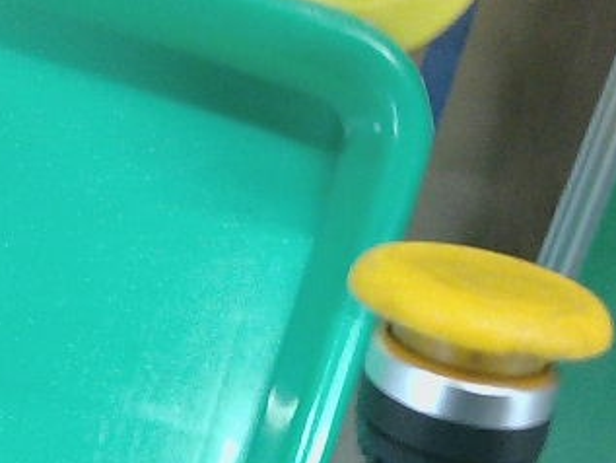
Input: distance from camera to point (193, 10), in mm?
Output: 236
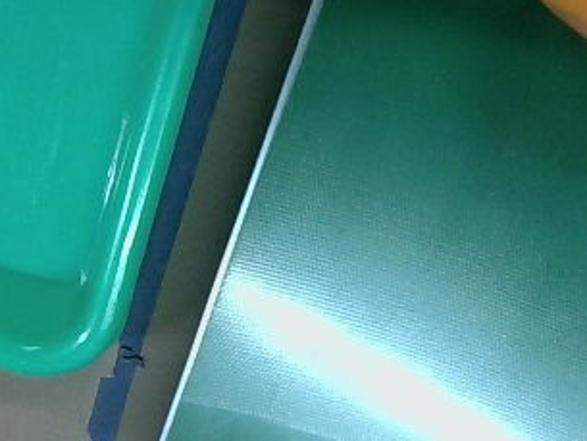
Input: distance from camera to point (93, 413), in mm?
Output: 311
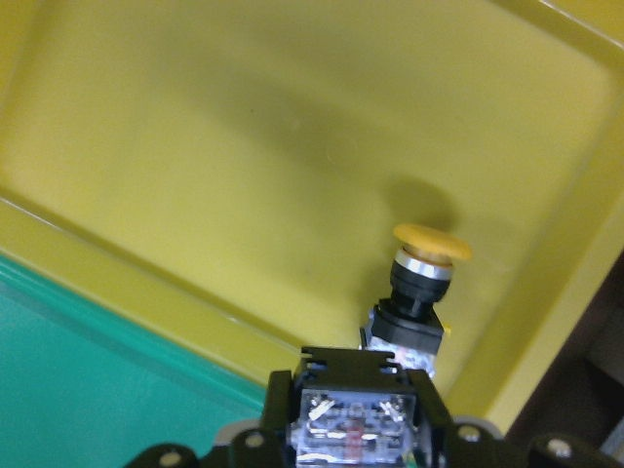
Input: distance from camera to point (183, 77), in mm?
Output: 227
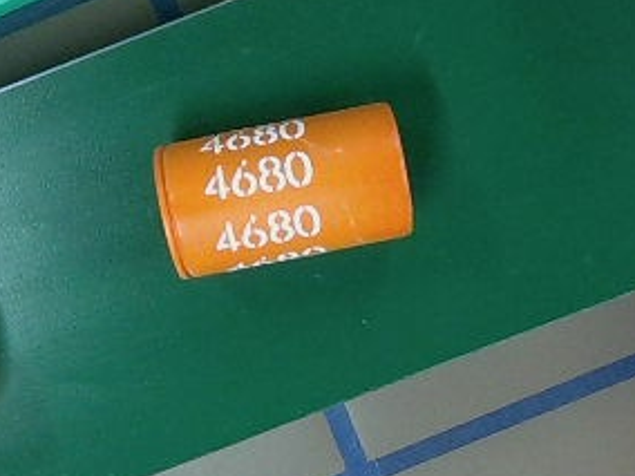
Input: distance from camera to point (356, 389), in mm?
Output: 380
